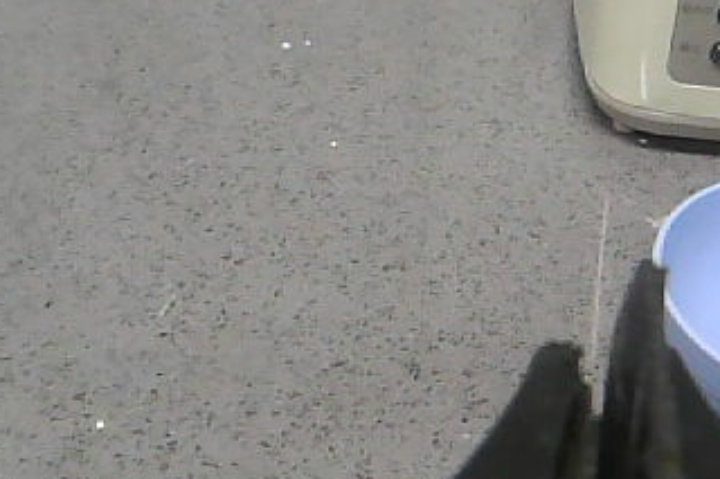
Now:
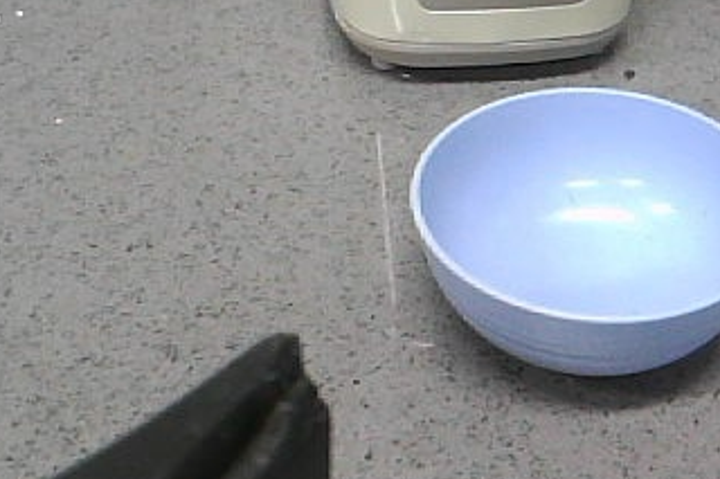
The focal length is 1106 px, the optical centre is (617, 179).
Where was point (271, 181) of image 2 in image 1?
[513, 223]
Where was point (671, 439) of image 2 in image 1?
out of view
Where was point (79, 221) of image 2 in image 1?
[344, 237]
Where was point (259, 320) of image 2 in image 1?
[495, 353]
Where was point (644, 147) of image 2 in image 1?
out of view
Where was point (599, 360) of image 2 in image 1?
out of view
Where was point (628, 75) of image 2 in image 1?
out of view
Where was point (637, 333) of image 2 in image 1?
out of view
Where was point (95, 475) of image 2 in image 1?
on the gripper
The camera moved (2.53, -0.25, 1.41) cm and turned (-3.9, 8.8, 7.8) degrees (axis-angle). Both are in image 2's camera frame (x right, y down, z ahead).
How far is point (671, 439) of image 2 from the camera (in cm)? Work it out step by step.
In image 1: out of view, so can't triangulate
Depth ≈ 38.2 cm
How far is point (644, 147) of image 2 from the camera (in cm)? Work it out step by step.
In image 1: out of view, so can't triangulate
Depth ≈ 45.5 cm
